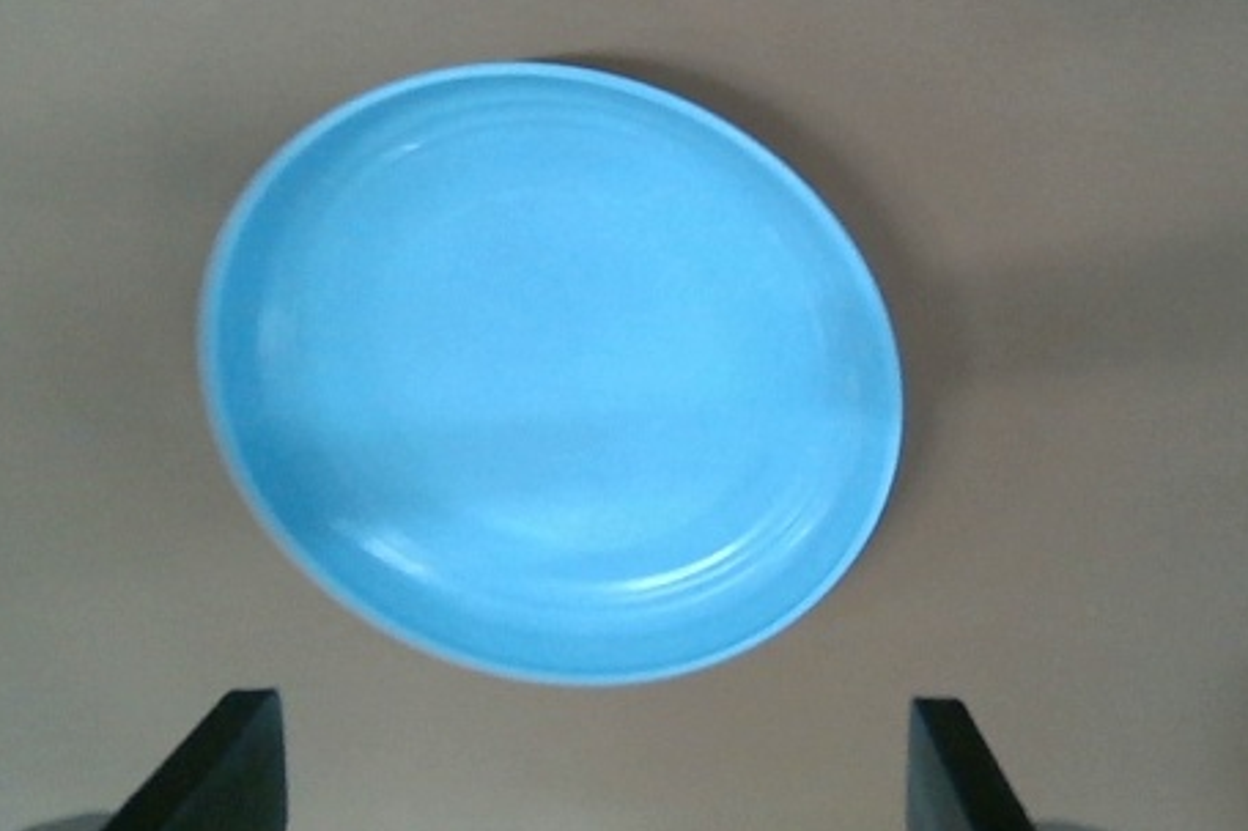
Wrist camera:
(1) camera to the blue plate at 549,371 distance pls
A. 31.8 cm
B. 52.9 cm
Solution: A
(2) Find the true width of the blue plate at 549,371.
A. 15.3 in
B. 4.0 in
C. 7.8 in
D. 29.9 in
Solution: C
